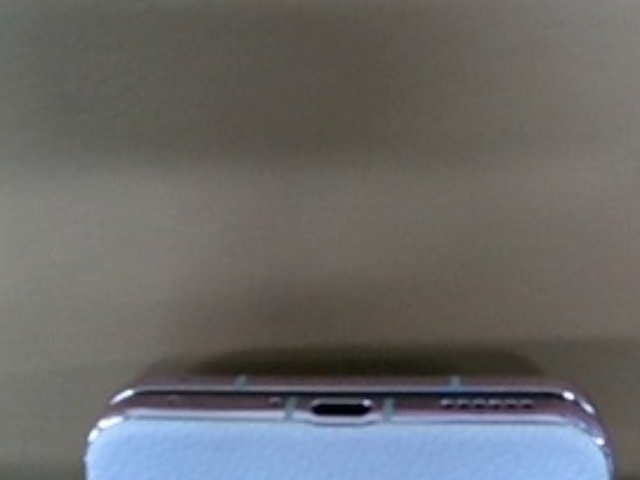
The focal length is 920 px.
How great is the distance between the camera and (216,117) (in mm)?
132

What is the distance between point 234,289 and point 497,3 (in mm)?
57

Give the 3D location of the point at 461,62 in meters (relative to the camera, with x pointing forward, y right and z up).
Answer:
(0.126, 0.020, 0.025)

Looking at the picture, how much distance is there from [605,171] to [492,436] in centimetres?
4.1

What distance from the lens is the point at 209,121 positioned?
133 mm

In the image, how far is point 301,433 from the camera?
12.8cm

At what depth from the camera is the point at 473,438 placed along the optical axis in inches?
4.91

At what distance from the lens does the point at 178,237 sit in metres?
0.139

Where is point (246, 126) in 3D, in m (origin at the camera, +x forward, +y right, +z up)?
(0.132, -0.010, 0.016)

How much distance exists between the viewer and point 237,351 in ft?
0.477

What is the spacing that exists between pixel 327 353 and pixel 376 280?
0.048 ft

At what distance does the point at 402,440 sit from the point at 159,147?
2.12 inches

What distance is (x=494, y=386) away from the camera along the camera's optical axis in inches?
5.36

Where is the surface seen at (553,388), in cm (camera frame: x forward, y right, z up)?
(13.4, 3.5, -2.2)

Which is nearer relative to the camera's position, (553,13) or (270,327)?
(553,13)

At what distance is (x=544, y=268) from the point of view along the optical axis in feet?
0.446

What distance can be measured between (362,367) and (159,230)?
3.8 centimetres

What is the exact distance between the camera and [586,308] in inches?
5.42

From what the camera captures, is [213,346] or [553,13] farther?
[213,346]
